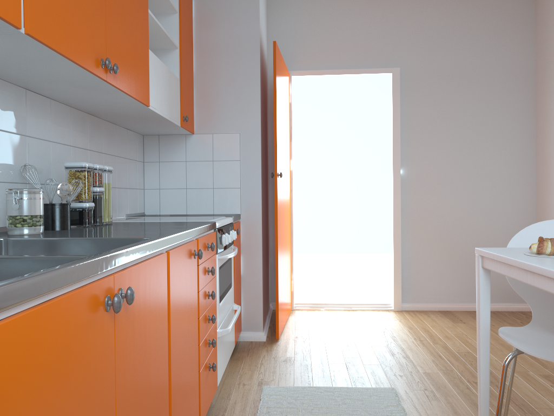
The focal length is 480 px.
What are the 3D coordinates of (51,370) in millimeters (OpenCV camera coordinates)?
(-332, 264, 754)

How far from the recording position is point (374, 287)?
10.8m

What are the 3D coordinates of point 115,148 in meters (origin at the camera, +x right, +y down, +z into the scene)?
(-0.86, -0.32, 2.81)

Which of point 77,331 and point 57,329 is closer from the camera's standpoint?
point 57,329

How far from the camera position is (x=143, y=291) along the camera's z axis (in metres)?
1.20

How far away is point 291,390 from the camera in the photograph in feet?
7.90

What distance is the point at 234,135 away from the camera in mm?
3263

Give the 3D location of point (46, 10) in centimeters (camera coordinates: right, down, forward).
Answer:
(-61, -54, 135)

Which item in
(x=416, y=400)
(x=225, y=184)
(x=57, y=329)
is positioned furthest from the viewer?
(x=225, y=184)

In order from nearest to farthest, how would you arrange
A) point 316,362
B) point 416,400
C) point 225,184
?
point 416,400 → point 316,362 → point 225,184

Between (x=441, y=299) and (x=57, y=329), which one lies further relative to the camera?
(x=441, y=299)

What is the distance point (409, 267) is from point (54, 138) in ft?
10.0

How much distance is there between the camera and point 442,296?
408 centimetres

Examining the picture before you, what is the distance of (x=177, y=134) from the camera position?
3293mm

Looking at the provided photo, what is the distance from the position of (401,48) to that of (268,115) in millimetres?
1262

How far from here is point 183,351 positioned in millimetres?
1620

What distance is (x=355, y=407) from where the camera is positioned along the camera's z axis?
2200 mm

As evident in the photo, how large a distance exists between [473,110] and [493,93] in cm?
21

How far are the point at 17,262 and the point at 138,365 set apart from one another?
378mm

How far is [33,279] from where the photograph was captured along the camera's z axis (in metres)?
0.71

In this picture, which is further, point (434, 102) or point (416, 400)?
point (434, 102)

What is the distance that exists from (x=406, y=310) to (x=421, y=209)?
34.1 inches

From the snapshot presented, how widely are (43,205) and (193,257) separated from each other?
0.55m
